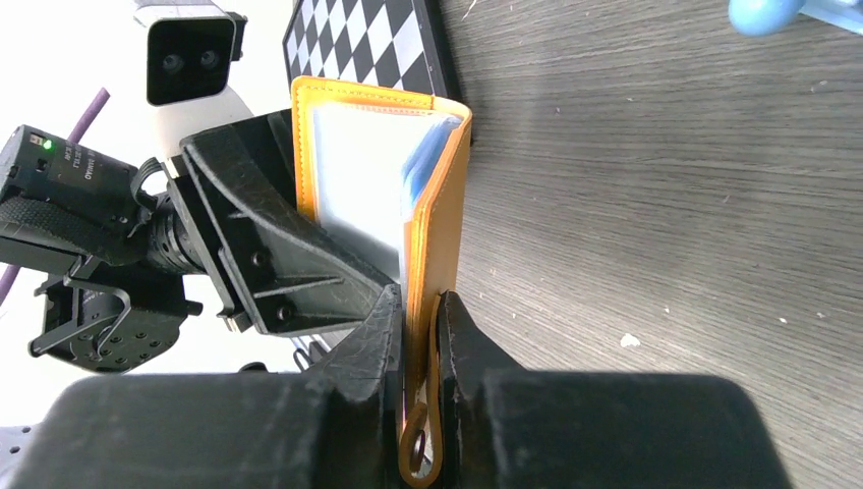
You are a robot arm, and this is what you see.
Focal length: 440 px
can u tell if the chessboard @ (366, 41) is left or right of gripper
Left
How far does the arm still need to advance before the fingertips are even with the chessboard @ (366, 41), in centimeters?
30.9 centimeters
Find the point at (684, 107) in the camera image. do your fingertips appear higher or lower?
Lower
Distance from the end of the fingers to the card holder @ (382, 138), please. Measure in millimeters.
62 millimeters
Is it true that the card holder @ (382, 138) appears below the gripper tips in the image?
No
